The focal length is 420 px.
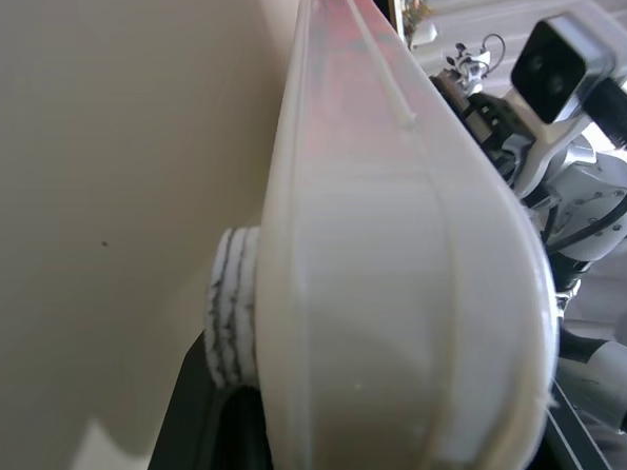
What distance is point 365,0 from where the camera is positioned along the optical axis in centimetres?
15.4

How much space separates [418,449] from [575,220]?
289 mm

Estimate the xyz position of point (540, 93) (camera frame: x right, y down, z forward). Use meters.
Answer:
(0.121, -0.076, 0.220)

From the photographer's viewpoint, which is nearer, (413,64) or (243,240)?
(243,240)

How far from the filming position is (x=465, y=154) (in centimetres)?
7.1

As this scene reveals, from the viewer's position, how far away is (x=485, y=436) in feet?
0.201

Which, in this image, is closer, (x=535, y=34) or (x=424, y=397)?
(x=424, y=397)

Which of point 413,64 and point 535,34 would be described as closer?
point 413,64

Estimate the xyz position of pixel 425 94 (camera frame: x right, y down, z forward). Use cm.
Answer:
(2.3, -2.9, 8.4)

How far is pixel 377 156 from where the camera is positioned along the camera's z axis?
6.9 cm

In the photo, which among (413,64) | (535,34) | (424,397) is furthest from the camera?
(535,34)

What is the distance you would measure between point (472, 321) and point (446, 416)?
1.4cm

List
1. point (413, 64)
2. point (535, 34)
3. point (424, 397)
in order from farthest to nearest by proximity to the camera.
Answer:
point (535, 34)
point (413, 64)
point (424, 397)

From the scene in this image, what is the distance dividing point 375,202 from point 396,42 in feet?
0.212

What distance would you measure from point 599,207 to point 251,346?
1.000 feet

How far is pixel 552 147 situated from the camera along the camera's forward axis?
22.7 centimetres

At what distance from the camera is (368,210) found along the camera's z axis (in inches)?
2.55

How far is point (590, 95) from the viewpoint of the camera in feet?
0.679

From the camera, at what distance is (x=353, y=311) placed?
6.1 centimetres

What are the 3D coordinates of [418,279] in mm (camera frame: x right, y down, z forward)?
(16, 7, 62)

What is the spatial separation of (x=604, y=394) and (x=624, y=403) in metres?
0.014

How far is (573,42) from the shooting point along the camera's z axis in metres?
0.197
